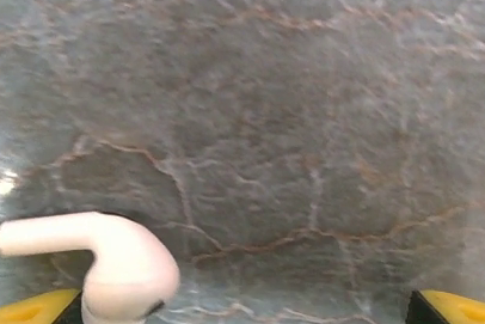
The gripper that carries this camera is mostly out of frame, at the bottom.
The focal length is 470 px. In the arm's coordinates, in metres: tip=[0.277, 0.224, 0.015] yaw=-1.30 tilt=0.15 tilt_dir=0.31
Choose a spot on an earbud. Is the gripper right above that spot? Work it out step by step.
Earbud: pixel (132, 277)
Going straight down, the gripper lands at: (251, 310)
Error right in the picture: about -0.021 m
Error up in the picture: about 0.013 m
Picture right, in the arm's axes = (cos(yaw), sin(yaw)) = (cos(-1.30), sin(-1.30)) = (0.267, -0.964)
Picture up, in the arm's axes = (-sin(yaw), cos(yaw)) = (0.964, 0.267)
Move = error right * picture right + error up * picture up = -0.021 * (0.267, -0.964) + 0.013 * (0.964, 0.267) = (0.007, 0.024) m
Target = tip + move = (0.277, 0.224) + (0.007, 0.024) = (0.284, 0.248) m
Length of the move = sqrt(0.007^2 + 0.024^2) = 0.025 m
Lined up (within 0.02 m)? 0.025 >= 0.02, so no
